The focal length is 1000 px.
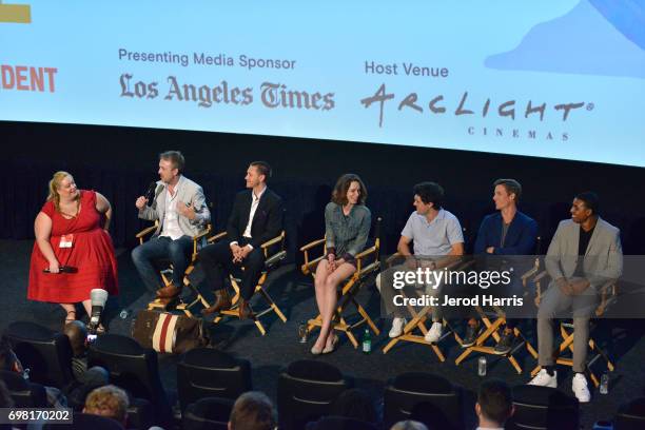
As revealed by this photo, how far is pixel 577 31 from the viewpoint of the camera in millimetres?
7254

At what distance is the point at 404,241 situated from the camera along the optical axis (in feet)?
22.6

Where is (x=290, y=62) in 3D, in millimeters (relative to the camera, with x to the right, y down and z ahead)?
(-268, -1268, 8344)

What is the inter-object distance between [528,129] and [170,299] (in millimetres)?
2953

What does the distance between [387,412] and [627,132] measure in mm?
3560

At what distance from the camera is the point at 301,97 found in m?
8.38

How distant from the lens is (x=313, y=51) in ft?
27.1

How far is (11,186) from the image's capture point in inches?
359

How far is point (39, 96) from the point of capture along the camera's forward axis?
911cm

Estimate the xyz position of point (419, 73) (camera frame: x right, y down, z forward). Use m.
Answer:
(0.77, -1.12, 7.91)

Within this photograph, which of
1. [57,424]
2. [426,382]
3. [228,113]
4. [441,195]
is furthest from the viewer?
[228,113]

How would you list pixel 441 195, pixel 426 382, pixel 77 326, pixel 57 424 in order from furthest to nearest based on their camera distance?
pixel 441 195 > pixel 77 326 > pixel 426 382 > pixel 57 424

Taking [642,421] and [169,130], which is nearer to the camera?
[642,421]

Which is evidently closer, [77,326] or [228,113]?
[77,326]

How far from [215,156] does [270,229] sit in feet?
7.20

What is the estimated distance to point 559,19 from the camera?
731cm

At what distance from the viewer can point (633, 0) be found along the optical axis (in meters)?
6.91

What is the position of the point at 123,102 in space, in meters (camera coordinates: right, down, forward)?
(-1.76, -0.99, 8.88)

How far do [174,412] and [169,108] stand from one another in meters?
4.30

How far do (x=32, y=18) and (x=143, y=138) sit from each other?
146 cm

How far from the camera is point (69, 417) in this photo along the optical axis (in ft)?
12.1

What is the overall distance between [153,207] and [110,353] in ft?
8.56

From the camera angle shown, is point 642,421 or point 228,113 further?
point 228,113
